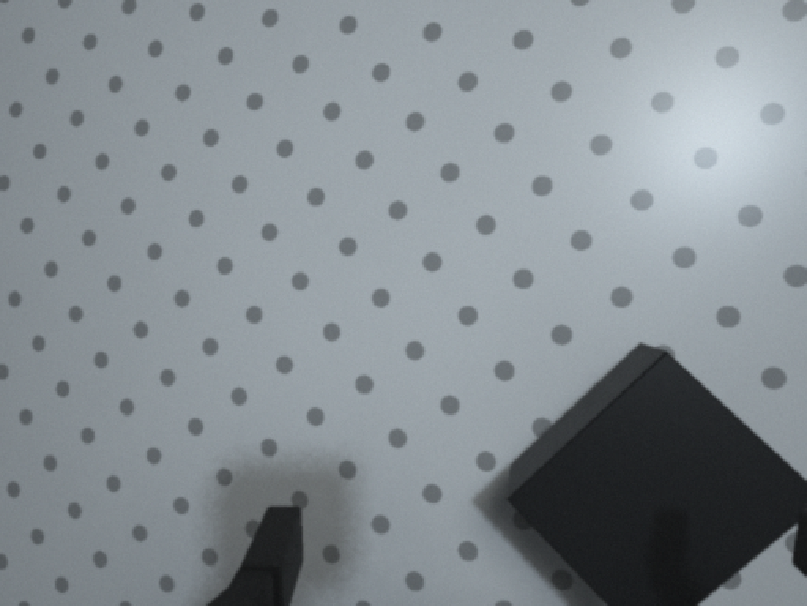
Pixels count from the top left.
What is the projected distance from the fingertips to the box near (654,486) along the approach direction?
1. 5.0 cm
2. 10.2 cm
1
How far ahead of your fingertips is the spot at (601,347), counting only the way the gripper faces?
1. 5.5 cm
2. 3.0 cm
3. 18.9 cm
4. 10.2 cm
4
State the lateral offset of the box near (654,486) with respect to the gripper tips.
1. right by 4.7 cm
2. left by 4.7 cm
1
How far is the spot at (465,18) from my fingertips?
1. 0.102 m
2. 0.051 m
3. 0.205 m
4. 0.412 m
3
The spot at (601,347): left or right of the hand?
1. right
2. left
1
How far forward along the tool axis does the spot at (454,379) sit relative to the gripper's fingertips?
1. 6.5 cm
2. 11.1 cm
2
